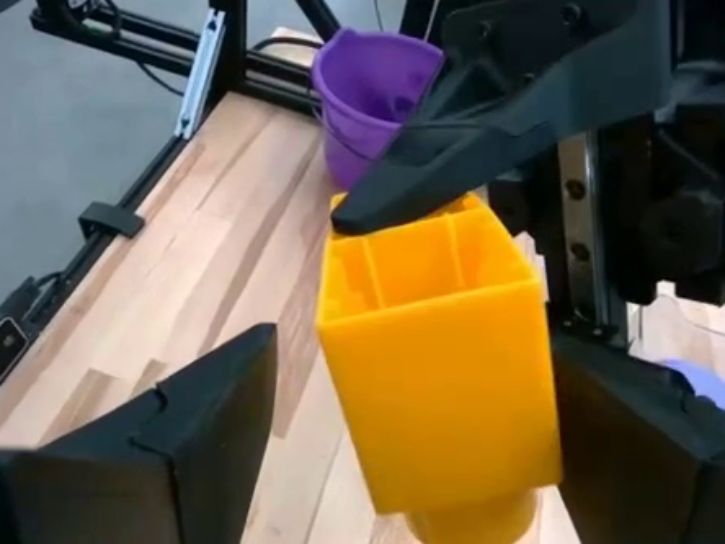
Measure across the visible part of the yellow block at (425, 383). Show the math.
Actual size ≈ 3.1 cm
Opposite edges: (341, 407), (547, 349)
Apparent size = √((547 − 341)² + (407 − 349)²) = 214 px
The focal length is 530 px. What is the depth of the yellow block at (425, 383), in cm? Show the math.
Depth = focal length × actual size / apparent size = 530 × 3.1 / 214 = 7.7 cm
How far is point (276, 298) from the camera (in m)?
0.521
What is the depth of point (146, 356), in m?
0.463
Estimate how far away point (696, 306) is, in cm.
59.8
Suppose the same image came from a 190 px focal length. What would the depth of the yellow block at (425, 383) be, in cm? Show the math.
Depth = focal length × actual size / apparent size = 190 × 3.1 / 214 = 2.8 cm
